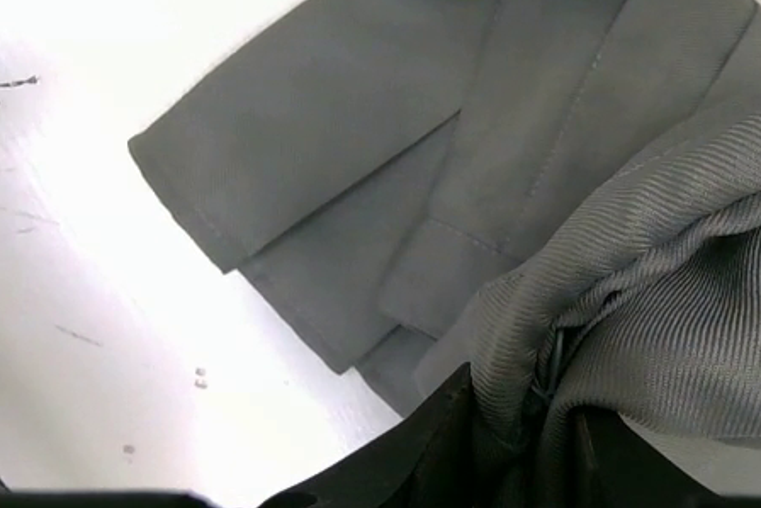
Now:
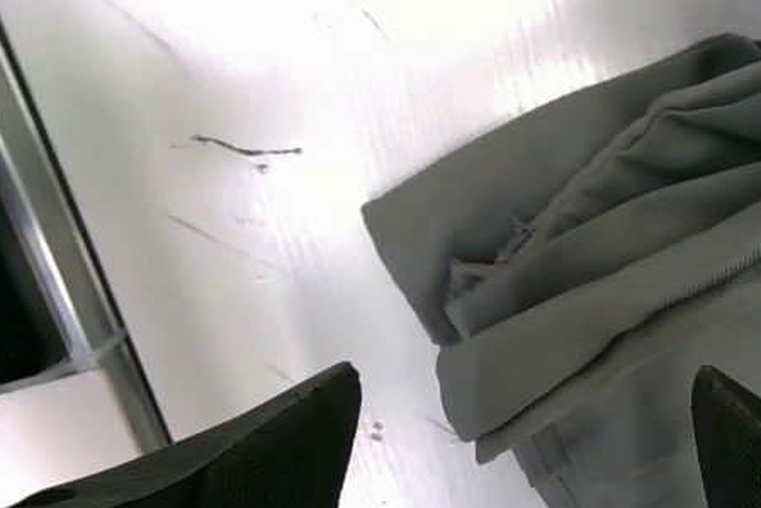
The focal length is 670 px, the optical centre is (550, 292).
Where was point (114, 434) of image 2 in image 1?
out of view
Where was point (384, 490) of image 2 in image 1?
[218, 438]
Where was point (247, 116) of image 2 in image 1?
out of view
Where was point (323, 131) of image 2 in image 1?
[59, 55]
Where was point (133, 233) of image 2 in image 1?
out of view
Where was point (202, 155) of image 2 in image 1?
out of view
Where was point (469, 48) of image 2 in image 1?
out of view
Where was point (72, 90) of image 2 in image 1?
out of view
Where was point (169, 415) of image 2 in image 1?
out of view
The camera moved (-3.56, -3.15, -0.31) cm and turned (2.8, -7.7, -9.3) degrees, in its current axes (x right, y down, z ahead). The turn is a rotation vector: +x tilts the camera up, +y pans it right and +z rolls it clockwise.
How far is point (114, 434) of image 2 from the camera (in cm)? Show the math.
Same point in image 1: out of view, so can't triangulate
Estimated depth ≈ 26.7 cm
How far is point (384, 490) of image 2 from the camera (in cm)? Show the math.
Same point in image 1: (218, 438)
Lens distortion: small
Corrected for the turn = (218, 438) rotated by (-2.8, 7.7, 9.3) degrees = (300, 417)
Shift in x = 300 - 384 = -84 px
Pixels from centre = 300 - 550 = -250 px
Depth = (focal length · move right - pixels from centre · move ahead) / shift = (670 · (-3.56) - (-250) · (-0.31)) / (-84) = (-2385.2 - 77.5) / (-84) = -2462.7 / (-84) = 29.3 cm
